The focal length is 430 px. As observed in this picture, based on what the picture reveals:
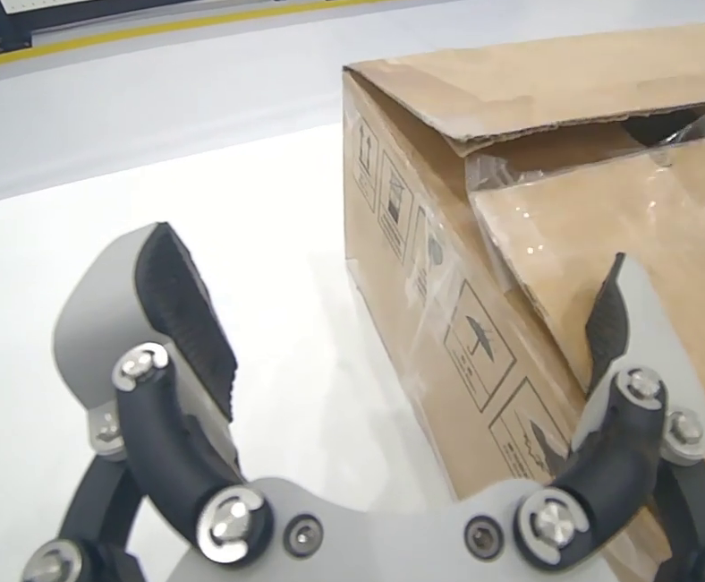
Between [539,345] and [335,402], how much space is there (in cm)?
18.0

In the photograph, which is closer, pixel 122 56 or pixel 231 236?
pixel 231 236

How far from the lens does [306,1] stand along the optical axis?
6.742ft

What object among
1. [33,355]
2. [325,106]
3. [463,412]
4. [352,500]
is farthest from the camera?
[325,106]

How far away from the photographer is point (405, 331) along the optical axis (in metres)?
0.240

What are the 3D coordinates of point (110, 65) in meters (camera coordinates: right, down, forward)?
(-0.957, -0.878, 1.631)

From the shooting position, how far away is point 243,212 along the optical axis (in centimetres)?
37.2

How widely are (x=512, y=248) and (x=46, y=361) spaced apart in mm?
305

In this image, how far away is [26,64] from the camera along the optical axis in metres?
1.630

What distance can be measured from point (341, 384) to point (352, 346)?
28 millimetres

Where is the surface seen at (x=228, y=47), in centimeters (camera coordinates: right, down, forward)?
(-53.5, -103.6, 174.1)

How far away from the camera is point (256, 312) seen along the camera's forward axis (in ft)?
1.038

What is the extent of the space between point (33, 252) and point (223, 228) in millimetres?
144

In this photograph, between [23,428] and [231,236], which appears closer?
[23,428]

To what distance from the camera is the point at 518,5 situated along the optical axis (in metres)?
2.138

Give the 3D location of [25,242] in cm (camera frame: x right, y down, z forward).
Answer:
(-25.9, -3.8, 34.9)

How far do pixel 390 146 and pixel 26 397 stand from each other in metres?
0.272

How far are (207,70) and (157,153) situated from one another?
524mm

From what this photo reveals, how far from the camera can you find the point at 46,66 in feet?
5.318

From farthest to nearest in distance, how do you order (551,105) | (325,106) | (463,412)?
(325,106)
(463,412)
(551,105)

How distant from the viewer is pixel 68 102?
58.58 inches

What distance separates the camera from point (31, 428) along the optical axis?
0.889 ft

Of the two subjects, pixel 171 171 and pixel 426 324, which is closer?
pixel 426 324
